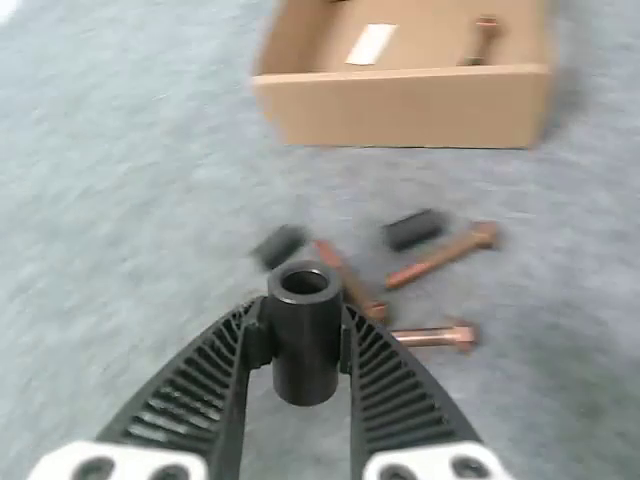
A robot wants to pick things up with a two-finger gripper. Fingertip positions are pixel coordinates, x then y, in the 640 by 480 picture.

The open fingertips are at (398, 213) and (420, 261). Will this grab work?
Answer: Yes

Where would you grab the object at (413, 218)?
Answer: [[403, 212], [425, 258]]

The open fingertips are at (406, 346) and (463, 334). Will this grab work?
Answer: No

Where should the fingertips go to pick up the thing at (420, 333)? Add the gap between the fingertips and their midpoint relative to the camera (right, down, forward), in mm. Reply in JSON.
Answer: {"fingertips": [[436, 304], [439, 378]], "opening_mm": 43, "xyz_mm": [61, 56, 255]}

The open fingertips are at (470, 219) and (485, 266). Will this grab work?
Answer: Yes

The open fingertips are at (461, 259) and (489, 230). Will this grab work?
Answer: No

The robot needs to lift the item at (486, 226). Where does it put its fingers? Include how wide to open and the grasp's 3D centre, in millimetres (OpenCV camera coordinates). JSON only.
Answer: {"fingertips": [[464, 228], [487, 261]], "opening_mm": 26, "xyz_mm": [89, 2, 277]}

